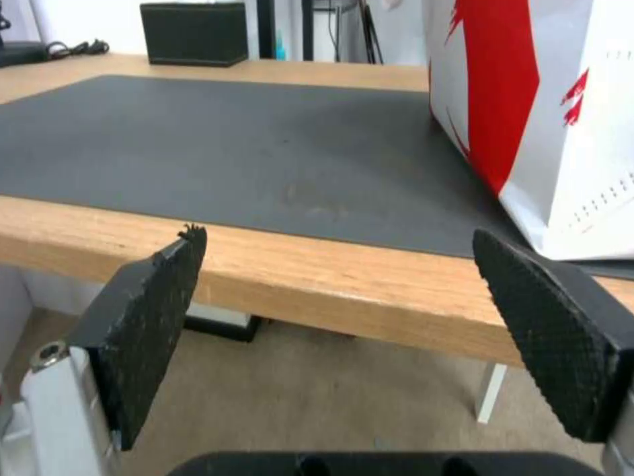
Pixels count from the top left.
The camera depth at the surface at (413, 355) is 1.20 meters.
In this photo, of the surface at (361, 160) and the surface at (573, 19), the one closer to the camera is the surface at (573, 19).
In this image, the depth of the surface at (474, 196) is roughly 0.30 meters.
The camera is separated from the surface at (306, 290) by 0.23 meters.
The surface at (573, 19) and the surface at (361, 160) sit about 0.20 meters from each other.
The Euclidean distance from the surface at (306, 290) to the surface at (107, 408) measures 0.16 meters.
